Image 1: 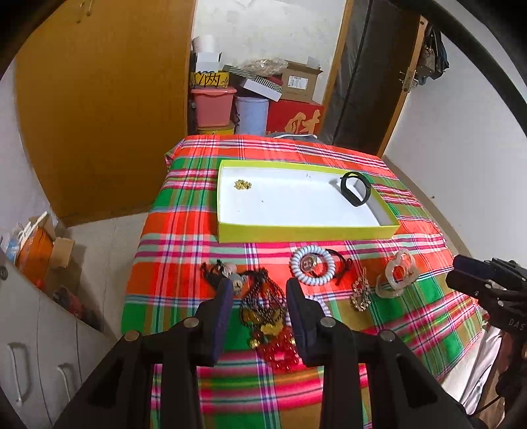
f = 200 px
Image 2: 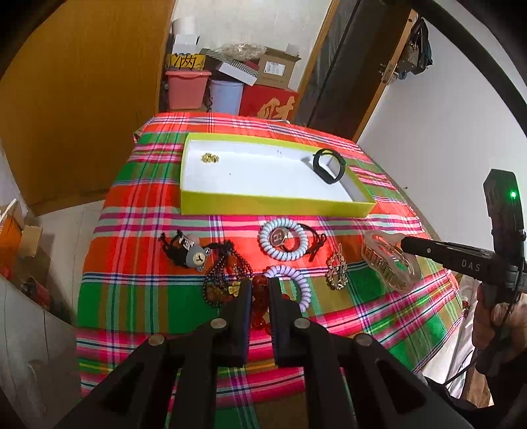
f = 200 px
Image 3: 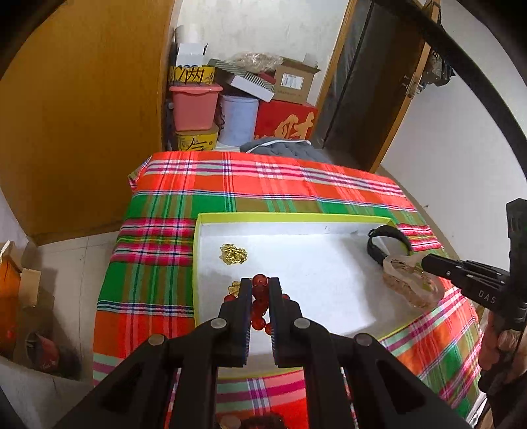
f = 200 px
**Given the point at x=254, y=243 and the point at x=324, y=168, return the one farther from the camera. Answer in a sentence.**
That's the point at x=324, y=168.

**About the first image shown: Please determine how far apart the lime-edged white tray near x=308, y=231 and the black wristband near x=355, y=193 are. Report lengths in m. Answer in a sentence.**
They're about 0.195 m apart.

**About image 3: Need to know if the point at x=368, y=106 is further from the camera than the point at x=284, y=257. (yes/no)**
yes

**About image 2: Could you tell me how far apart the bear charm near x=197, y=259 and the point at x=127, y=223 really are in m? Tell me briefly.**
~0.099 m

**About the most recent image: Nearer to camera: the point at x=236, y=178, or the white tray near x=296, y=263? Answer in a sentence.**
The white tray near x=296, y=263 is nearer.

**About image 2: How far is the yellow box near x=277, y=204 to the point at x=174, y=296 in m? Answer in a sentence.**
It comes to 0.147 m.

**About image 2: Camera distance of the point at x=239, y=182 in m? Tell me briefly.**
Maybe 0.272 m.

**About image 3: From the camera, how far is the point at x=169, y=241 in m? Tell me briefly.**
0.203 m from the camera.

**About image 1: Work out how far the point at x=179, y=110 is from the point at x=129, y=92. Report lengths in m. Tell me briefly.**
0.213 m

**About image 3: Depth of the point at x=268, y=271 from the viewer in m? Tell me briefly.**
About 0.202 m.

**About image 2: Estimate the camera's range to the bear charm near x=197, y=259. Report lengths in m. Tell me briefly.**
About 0.167 m from the camera.

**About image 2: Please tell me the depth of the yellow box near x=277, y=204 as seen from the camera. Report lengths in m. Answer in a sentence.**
I'd estimate 0.232 m.

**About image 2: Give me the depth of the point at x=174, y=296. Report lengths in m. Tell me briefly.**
Approximately 0.157 m.

